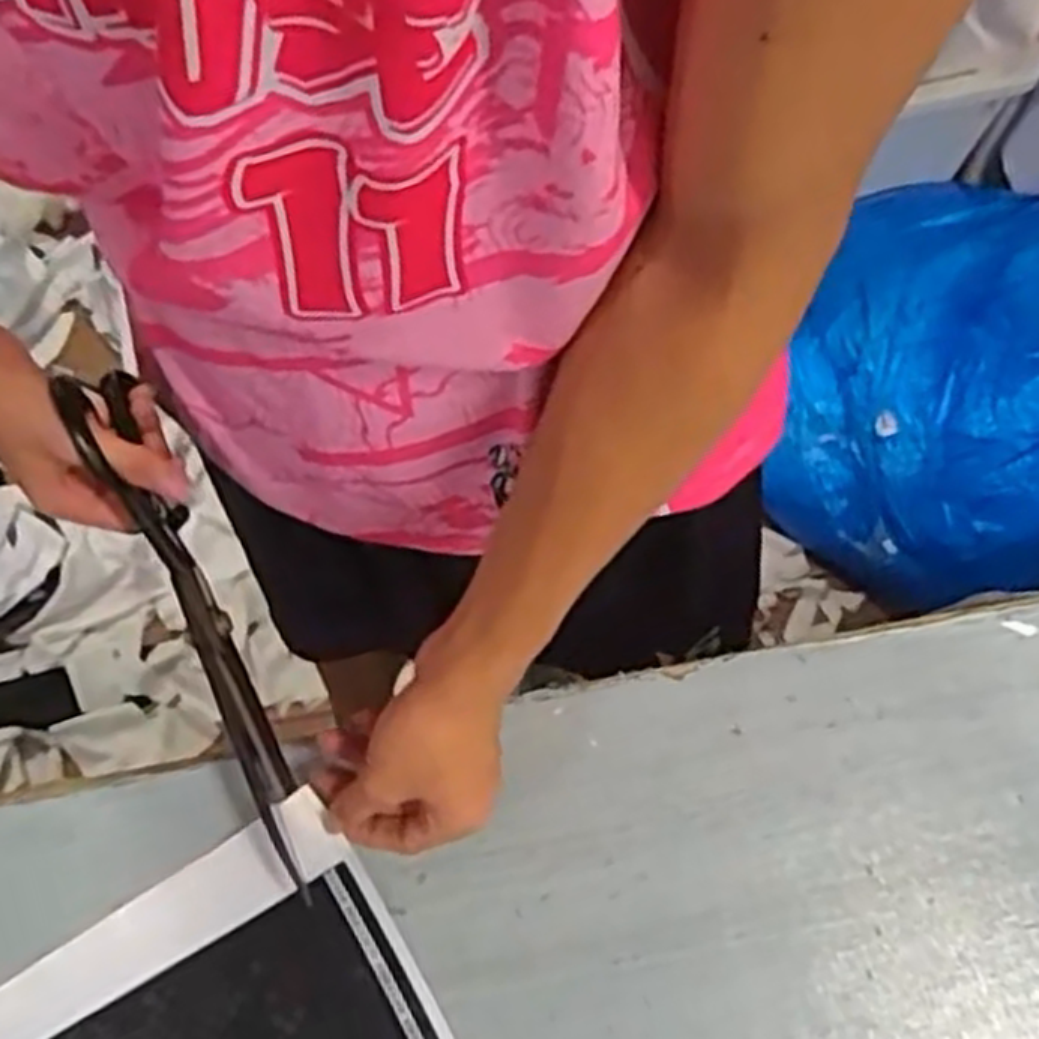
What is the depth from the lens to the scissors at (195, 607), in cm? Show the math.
Edges: (75, 377), (308, 905)
Actual size across the view ~ 29.9 cm
Apparent size = sqrt((308 - 75)**2 + (905 - 377)**2) = 577 px
Focal length ~ 1090 px
Depth = focal length * actual size / apparent size = 1090 * 29.9 / 577 = 56.5 cm
